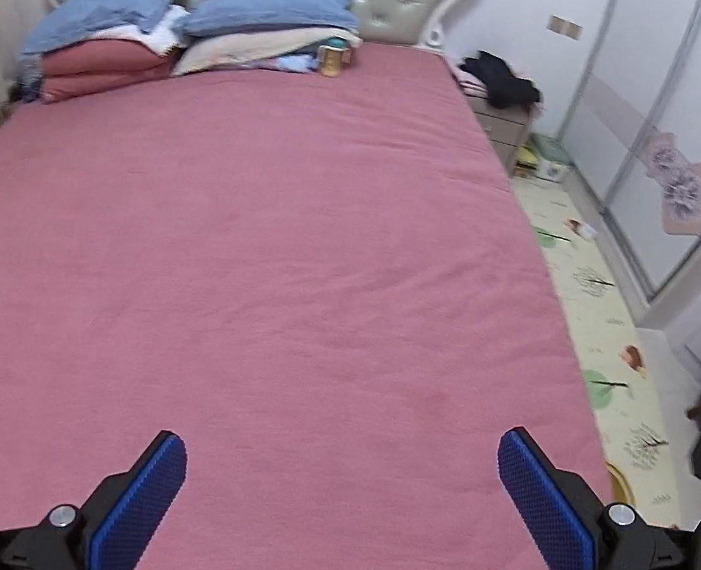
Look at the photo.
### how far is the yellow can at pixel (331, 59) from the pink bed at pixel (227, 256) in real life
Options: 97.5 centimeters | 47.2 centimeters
97.5 centimeters

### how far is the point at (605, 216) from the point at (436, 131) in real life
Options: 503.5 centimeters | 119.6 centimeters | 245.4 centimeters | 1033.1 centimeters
119.6 centimeters

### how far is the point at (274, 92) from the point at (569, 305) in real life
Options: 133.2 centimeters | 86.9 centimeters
133.2 centimeters

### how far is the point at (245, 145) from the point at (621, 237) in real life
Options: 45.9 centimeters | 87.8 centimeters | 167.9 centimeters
167.9 centimeters

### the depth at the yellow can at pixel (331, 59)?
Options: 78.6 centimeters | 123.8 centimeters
123.8 centimeters

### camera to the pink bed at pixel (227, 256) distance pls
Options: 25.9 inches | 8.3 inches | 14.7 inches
25.9 inches

